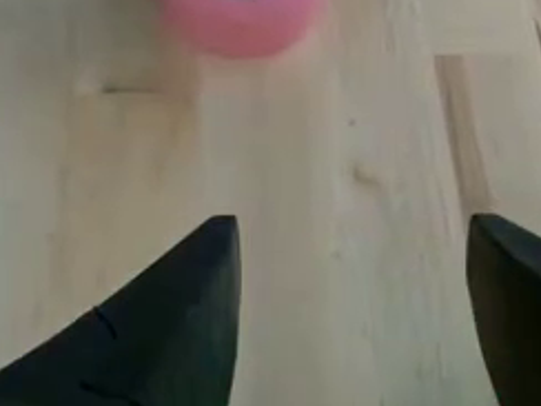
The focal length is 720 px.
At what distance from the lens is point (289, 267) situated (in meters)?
0.235

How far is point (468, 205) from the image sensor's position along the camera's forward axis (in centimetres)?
24.6

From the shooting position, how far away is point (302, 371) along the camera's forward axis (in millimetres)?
225

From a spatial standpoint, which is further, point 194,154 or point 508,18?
point 508,18

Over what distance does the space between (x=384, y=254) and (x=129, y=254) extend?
82mm

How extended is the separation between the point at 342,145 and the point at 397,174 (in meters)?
0.021

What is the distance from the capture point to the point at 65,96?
24.9 cm

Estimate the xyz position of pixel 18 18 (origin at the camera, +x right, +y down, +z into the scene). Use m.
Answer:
(-0.090, -0.066, 0.258)

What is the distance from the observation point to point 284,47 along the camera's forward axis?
26.1 cm

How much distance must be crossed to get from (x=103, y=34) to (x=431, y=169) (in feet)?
0.413

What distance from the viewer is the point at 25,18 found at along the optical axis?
258 mm

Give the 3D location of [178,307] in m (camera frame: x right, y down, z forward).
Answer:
(-0.010, 0.011, 0.079)

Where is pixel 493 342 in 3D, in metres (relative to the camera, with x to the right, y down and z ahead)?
(0.032, 0.020, 0.106)

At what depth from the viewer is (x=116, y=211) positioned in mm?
237

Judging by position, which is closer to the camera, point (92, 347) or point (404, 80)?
point (92, 347)

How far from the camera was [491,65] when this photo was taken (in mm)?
265

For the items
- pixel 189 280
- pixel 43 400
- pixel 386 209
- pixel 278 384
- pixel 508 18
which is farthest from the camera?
pixel 508 18

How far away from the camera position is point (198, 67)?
0.256m

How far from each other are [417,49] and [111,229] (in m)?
0.127

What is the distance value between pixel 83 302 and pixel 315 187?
0.270ft

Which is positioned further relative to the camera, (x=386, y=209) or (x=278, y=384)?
(x=386, y=209)

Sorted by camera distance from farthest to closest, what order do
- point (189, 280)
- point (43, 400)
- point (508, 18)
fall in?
point (508, 18) > point (189, 280) > point (43, 400)

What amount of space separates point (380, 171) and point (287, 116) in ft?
0.123
